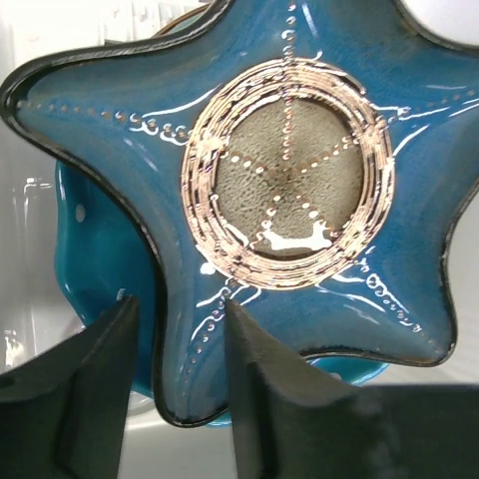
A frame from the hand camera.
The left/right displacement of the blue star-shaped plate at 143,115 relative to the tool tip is 13 mm to the left.
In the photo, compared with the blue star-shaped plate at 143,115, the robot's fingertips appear lower.
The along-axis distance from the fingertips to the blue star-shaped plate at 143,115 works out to 49 mm.
